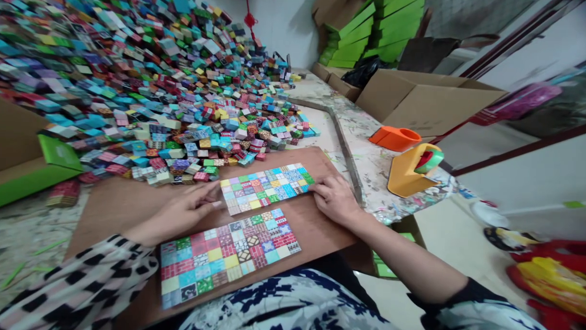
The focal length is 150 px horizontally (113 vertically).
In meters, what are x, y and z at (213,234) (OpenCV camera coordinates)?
(-0.136, 0.158, 0.256)

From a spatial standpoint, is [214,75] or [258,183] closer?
[258,183]

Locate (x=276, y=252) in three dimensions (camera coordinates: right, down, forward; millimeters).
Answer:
(-29, 195, 255)

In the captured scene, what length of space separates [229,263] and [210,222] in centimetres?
9.0

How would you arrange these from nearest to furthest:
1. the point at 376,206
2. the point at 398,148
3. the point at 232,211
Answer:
the point at 232,211 < the point at 376,206 < the point at 398,148

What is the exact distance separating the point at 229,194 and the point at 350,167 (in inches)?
12.62

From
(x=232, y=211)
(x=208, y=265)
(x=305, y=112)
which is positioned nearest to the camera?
(x=208, y=265)

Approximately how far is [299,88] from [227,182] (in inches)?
29.59

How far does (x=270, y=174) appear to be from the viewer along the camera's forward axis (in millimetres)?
362

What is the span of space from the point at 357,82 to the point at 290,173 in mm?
789

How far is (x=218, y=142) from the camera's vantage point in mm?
332

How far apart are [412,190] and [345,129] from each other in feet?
1.157

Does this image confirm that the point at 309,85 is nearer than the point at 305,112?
No

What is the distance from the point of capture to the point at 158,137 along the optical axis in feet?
1.019

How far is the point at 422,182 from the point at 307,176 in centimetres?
27.6

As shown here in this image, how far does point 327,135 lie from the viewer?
549mm

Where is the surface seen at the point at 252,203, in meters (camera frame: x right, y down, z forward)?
(-0.082, 0.102, 0.307)

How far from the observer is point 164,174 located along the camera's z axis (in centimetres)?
29.4

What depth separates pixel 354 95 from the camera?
0.811m

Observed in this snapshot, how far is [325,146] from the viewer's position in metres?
0.502

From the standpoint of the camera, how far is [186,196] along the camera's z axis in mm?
248

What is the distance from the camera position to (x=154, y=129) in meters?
0.301

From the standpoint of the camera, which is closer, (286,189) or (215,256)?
(215,256)
